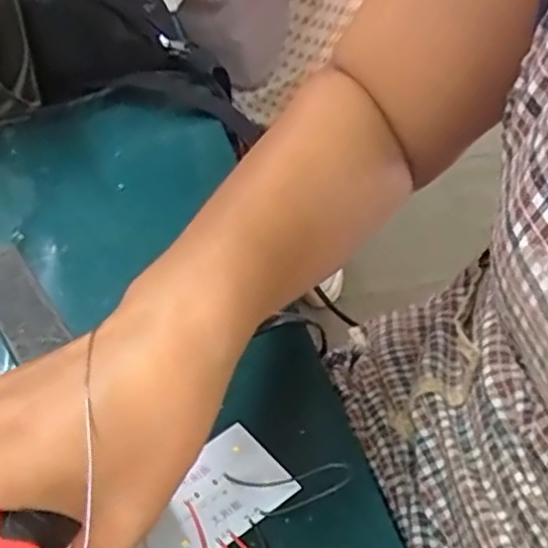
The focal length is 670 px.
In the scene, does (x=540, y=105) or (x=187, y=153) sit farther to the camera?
(x=187, y=153)

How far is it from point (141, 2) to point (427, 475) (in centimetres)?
44.2

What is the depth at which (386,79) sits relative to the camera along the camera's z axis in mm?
343

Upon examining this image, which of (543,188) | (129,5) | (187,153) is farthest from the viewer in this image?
(129,5)

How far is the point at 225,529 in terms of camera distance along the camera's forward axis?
0.288 metres

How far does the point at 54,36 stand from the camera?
0.506 m

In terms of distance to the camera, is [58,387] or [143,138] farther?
[143,138]

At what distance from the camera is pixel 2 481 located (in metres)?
0.186

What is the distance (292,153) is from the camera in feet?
1.072

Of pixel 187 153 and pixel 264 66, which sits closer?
pixel 187 153

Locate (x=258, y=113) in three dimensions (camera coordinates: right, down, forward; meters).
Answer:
(-0.024, -0.208, 0.901)

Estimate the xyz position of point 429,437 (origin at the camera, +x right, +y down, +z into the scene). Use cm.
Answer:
(8.1, 8.7, 35.5)

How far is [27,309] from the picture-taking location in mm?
346

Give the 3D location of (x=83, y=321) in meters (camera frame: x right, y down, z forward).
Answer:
(-0.112, 0.028, 0.379)

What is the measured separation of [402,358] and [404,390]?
27 millimetres

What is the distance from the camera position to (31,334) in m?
0.335

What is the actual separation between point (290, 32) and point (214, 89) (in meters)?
0.289

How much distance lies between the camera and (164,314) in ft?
0.780

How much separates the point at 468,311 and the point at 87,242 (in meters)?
0.235

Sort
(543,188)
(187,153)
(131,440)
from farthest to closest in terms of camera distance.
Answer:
(187,153) → (543,188) → (131,440)

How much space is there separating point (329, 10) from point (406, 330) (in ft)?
1.651

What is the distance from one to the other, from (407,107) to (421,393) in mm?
147

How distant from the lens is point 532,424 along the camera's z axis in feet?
0.947
